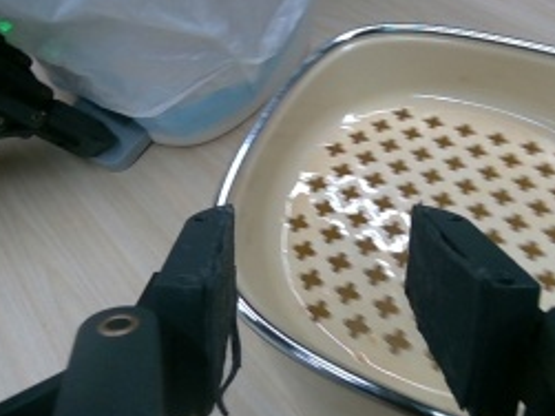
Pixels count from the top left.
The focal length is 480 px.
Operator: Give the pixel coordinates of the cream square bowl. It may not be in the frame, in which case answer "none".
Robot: 520,120
